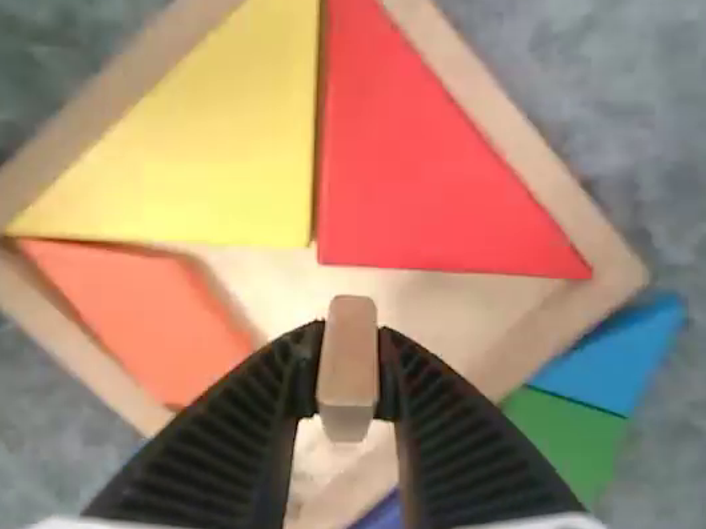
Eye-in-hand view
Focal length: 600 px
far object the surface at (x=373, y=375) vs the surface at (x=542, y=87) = The surface at (x=542, y=87).
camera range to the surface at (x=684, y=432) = 7 inches.
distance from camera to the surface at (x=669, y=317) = 6 inches.
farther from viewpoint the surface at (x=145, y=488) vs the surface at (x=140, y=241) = The surface at (x=140, y=241).
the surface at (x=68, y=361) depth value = 6 inches.
